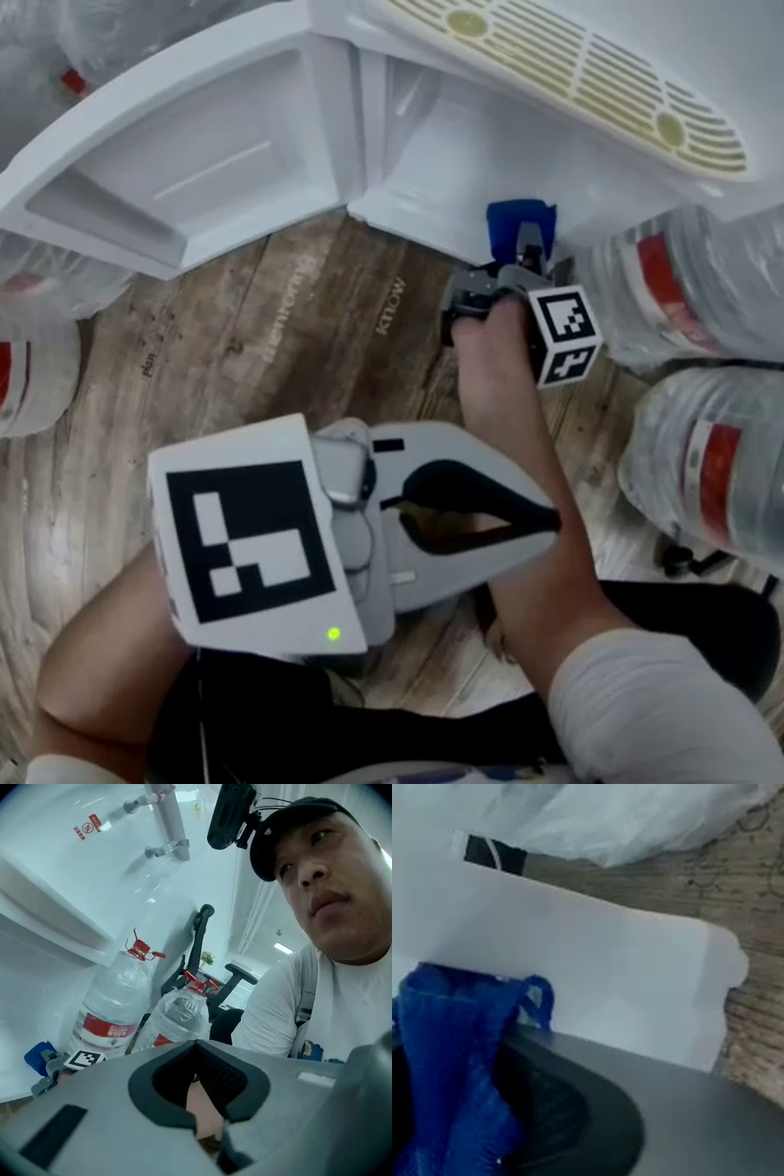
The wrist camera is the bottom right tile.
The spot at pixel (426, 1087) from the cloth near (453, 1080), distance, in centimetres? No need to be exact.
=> 1
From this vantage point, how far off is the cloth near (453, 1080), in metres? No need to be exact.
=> 0.08
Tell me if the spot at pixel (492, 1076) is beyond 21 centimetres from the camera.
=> no
